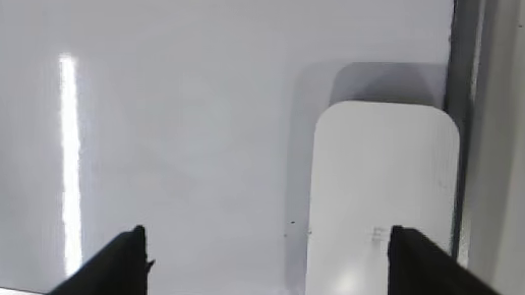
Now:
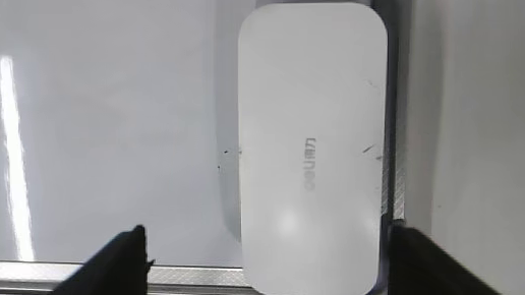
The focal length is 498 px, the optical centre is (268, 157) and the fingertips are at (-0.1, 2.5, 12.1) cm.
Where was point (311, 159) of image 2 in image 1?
[378, 246]
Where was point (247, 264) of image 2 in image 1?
out of view
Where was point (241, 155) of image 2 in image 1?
[310, 235]
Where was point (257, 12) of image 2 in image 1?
[335, 108]
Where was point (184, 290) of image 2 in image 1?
out of view
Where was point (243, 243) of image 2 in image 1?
out of view
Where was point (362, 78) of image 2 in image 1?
[431, 178]
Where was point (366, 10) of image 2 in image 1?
[440, 114]
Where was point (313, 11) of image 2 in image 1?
[388, 112]
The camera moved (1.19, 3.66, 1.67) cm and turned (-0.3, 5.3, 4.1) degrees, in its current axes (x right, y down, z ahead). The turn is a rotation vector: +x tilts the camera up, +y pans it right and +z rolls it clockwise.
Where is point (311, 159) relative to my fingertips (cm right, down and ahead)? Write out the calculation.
In image 1: (378, 246)
Lens distortion: small
With the camera's turn undone = (378, 246) rotated by (0.3, -5.3, -4.1) degrees = (336, 236)
Parallax in y = 236 - 159 = 77 px
Pixels from centre = 236 - 157 = 79 px
Depth = (focal length × move down - pixels from centre × move ahead) / parallax = (498 × 3.66 - 79 × 1.67) / 77 = (1822.68 - 131.93) / 77 = 1690.75 / 77 = 22.0 cm
Right of the camera = (x - centre x) × depth / focal length = (311 - 268) × 22.0 / 498 = 1.9 cm
Down from the camera = (y - centre y) × depth / focal length = (159 - 157) × 22.0 / 498 = 0.1 cm
From the fingertips = (right, down, depth) - fingertips = (1.9, 0.1, 22.0) - (-0.1, 2.5, 12.1) = (2.0, -2.4, 9.9) cm
Would closing now pinch that exact spot? no
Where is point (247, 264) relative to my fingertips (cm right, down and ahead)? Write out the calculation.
In image 1: out of view, so can't triangulate
Estimated depth ≈ 23.0 cm
Right of the camera = (x - centre x) × depth / focal length = (247 - 268) × 23.0 / 498 = -1.0 cm
Down from the camera = (y - centre y) × depth / focal length = (264 - 157) × 23.0 / 498 = 4.9 cm
From the fingertips = (right, down, depth) - fingertips = (-1.0, 4.9, 23.0) - (-0.1, 2.5, 12.1) = (-0.9, 2.4, 10.9) cm
Would closing now pinch that exact spot? no
